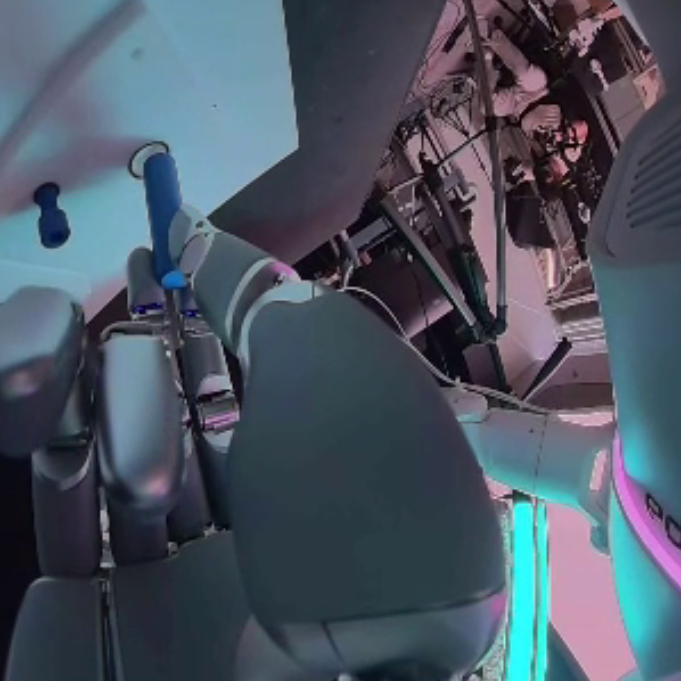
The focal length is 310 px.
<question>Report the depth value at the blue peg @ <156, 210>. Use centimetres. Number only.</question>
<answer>10.9</answer>
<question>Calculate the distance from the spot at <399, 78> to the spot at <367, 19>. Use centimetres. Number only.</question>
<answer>9.3</answer>
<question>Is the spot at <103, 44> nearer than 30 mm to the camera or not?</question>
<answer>no</answer>
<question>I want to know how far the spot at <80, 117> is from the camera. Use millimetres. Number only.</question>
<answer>72</answer>
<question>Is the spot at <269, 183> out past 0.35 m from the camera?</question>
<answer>no</answer>
